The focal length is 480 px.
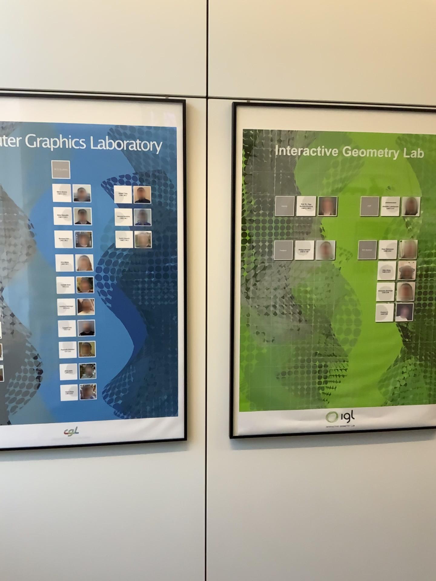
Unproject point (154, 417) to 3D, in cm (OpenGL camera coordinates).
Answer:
(-25, -52, -190)

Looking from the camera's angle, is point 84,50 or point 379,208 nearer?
point 84,50

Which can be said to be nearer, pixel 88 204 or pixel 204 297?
pixel 88 204

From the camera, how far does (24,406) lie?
183 centimetres

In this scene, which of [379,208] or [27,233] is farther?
[379,208]

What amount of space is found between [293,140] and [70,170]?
0.82 metres

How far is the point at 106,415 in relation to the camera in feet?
6.12

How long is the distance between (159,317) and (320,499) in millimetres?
1048

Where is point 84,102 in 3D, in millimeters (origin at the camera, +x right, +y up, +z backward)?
(-471, 645, -1717)

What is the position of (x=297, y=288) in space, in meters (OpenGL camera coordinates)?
(0.31, -0.02, -1.89)

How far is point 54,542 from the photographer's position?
6.33 ft

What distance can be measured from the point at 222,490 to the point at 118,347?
74 centimetres

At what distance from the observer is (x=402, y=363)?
6.54 feet

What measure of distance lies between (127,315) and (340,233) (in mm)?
881

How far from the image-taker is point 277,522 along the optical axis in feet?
6.70

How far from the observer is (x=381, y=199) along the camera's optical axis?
6.21 ft

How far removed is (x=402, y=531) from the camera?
2.13 metres

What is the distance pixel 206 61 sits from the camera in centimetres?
176

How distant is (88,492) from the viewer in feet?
6.29

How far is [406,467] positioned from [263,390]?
748 millimetres

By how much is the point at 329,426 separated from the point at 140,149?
1.32 m
